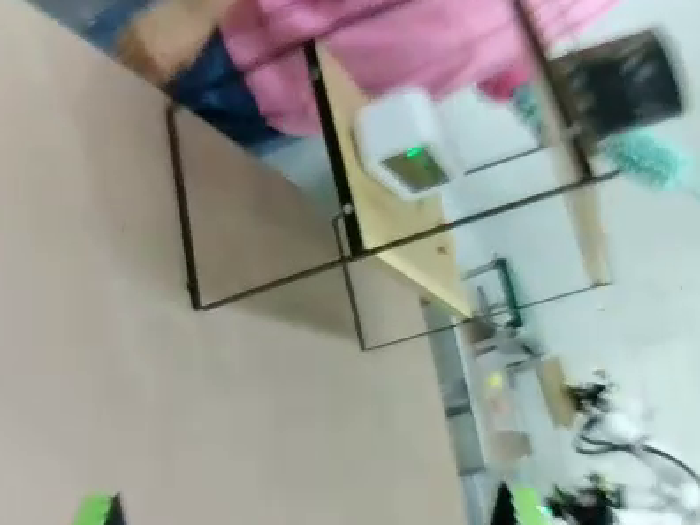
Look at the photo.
Query: Give me the depth of the surface at <563, 260>. Use a full sentence.
Result: The surface at <563, 260> sits 4.30 metres from the camera.
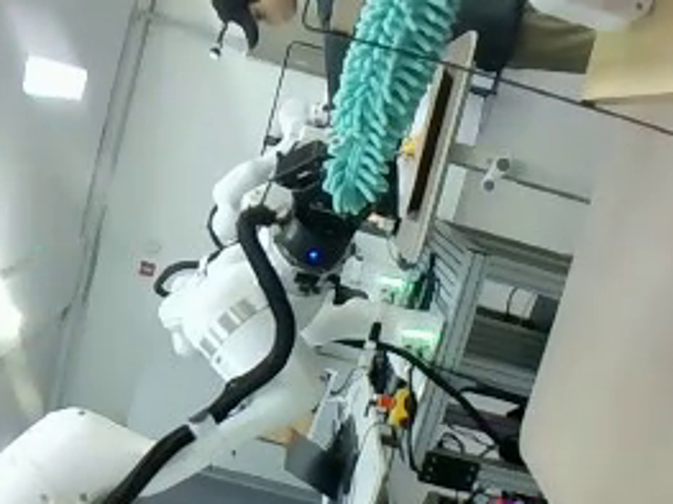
Query: Give me the depth of the surface at <423, 385>. Use a full sentence.
Result: The surface at <423, 385> sits 2.26 metres from the camera.
